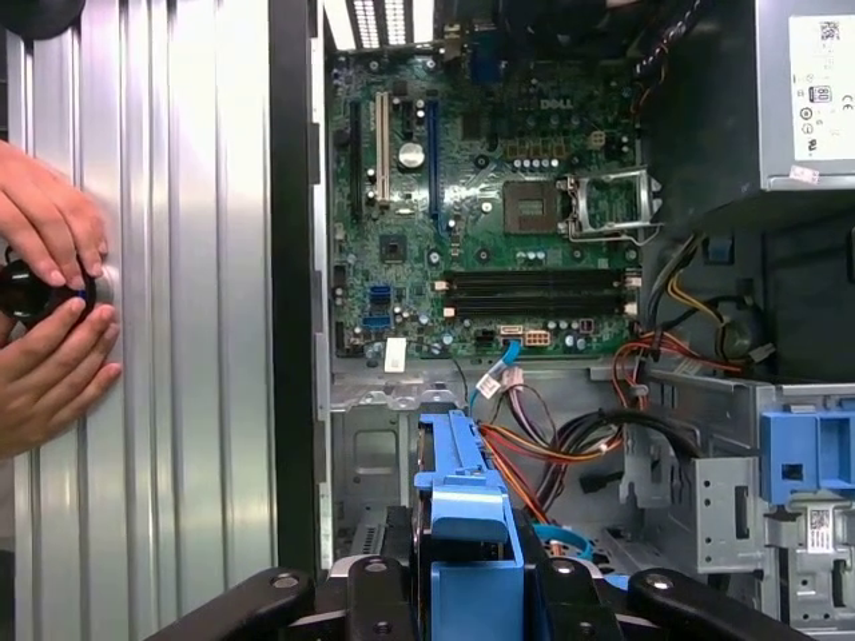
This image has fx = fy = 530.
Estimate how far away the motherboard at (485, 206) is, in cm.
41.9
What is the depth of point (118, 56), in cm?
43.7
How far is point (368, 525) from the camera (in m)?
0.423
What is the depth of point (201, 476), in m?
0.438
